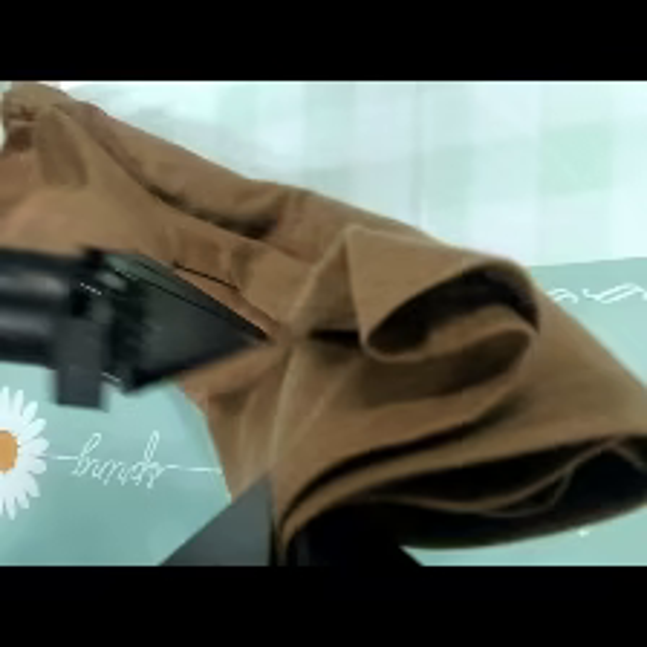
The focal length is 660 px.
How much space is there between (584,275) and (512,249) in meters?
0.04

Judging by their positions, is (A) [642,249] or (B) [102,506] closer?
(A) [642,249]

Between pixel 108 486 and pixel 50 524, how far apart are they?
2.98 inches

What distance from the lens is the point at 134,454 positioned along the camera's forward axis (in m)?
0.52

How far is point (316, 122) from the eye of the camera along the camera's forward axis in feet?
1.50

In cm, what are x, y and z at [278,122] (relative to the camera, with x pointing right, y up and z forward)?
(-0.2, 16.9, 47.3)

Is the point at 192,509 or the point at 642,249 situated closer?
the point at 642,249

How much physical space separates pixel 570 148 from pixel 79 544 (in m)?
0.46

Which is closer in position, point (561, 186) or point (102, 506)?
point (561, 186)

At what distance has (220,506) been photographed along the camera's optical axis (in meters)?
0.48

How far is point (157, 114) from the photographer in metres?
0.53

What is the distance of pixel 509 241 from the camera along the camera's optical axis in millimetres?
388

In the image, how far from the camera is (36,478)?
57.9cm

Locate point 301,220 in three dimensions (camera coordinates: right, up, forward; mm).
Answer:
(14, 94, 447)

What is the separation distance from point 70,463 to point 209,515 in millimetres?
149

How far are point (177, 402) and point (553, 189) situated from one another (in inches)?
11.61

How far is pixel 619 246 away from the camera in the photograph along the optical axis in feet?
1.18

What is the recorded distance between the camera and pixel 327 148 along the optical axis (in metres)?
0.45

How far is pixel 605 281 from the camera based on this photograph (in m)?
0.36

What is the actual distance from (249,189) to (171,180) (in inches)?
2.66

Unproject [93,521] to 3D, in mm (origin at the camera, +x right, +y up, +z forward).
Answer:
(-153, -133, 543)
